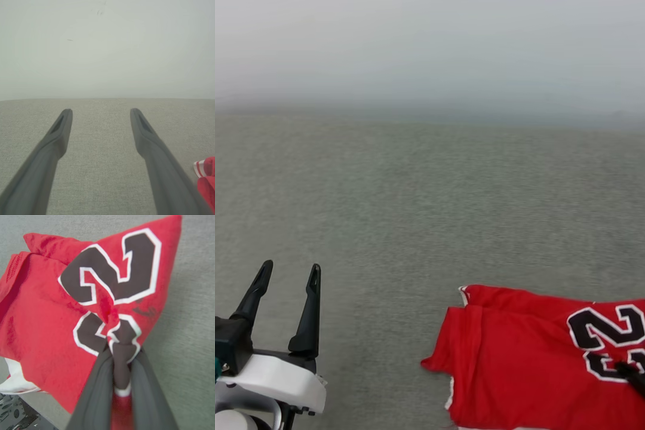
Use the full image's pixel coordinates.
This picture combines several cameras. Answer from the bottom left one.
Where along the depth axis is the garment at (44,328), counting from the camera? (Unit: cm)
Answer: Approximately 13.5 centimetres.
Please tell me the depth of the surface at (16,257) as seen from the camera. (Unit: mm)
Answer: Approximately 179 millimetres.
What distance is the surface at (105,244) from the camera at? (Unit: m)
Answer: Approximately 0.090 metres.
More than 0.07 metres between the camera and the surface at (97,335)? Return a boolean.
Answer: True
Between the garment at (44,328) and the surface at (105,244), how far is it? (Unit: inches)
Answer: Approximately 3.5 inches.
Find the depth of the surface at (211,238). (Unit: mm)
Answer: Approximately 118 millimetres.
